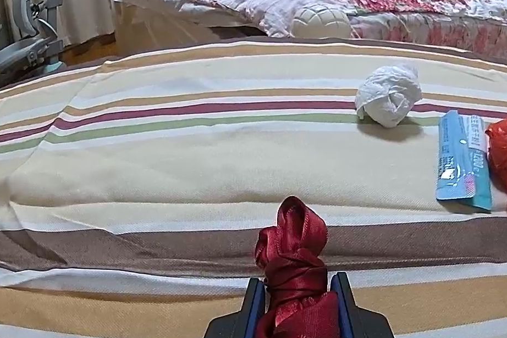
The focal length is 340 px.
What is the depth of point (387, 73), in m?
0.212
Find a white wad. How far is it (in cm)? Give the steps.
Location: (389, 94)
Edge pixels: (368, 76), (409, 113)
Size in the image = √((409 - 368)² + (113 - 76)²) = 55 px
True size ≈ 3.7 cm
Distance = focal length × true size / size in the image = 340 × 3.7 / 55 = 22.9 cm
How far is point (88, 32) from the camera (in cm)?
198.6
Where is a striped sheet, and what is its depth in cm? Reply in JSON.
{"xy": [127, 176], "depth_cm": 18.3}
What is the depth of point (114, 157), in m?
0.197
